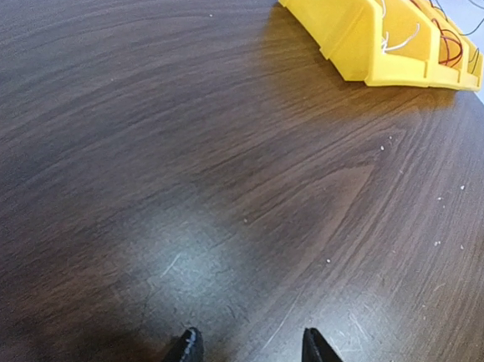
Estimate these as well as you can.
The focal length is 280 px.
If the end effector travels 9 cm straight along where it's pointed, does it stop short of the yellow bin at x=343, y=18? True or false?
true
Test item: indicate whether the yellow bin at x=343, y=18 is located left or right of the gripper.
right
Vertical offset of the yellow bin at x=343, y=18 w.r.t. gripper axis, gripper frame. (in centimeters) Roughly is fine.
up by 14 cm
